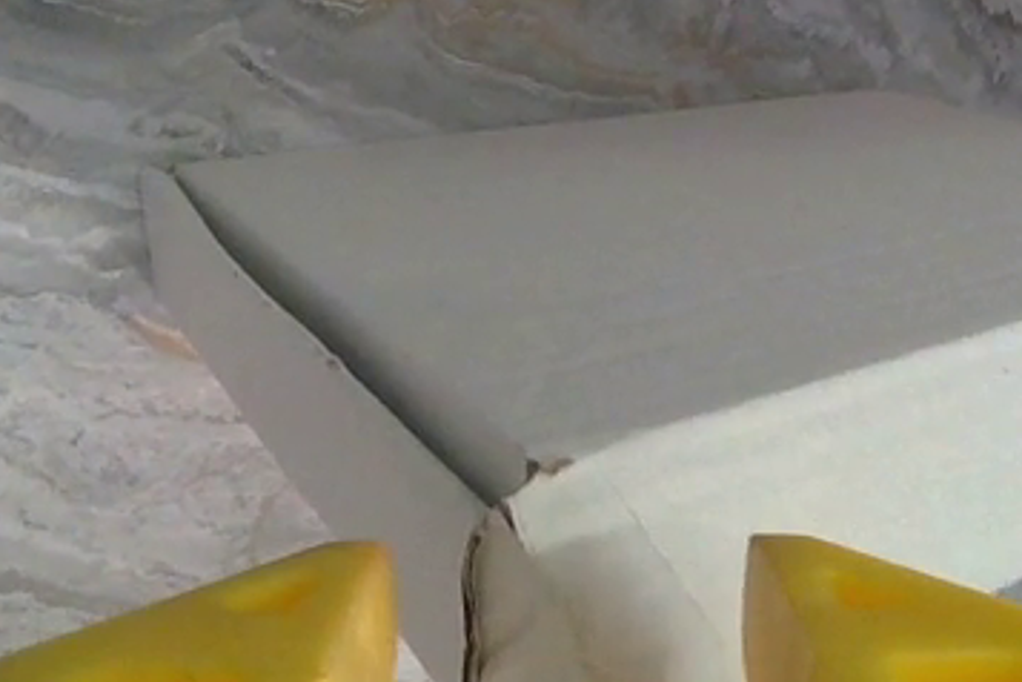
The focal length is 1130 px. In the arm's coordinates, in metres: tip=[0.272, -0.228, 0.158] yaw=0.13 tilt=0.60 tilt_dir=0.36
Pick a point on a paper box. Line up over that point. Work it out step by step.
Paper box: pixel (565, 359)
Going straight down, the gripper lands at: (435, 470)
Offset right in the picture ≈ 0.021 m
Offset up in the picture ≈ 0.002 m
Picture right, in the arm's axes = (cos(yaw), sin(yaw)) = (cos(0.13), sin(0.13)) = (0.992, 0.130)
Picture up, in the arm's axes = (-sin(yaw), cos(yaw)) = (-0.130, 0.992)
Move = offset right × picture right + offset up × picture up = 0.021 × (0.992, 0.130) + 0.002 × (-0.130, 0.992) = (0.021, 0.005) m
Goal = tip + move = (0.272, -0.228) + (0.021, 0.005) = (0.293, -0.223) m
Length of the move = √(0.021² + 0.005²) = 0.022 m
Already lined up (within 0.02 m)? 0.022 ≥ 0.02, so no
